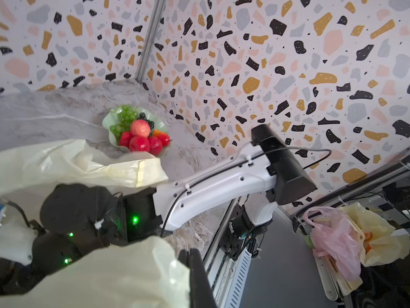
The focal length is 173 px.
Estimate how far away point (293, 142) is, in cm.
70.5
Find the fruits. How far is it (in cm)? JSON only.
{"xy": [140, 128], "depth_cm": 51.9}
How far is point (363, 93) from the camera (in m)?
0.55
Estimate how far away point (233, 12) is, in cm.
63.1
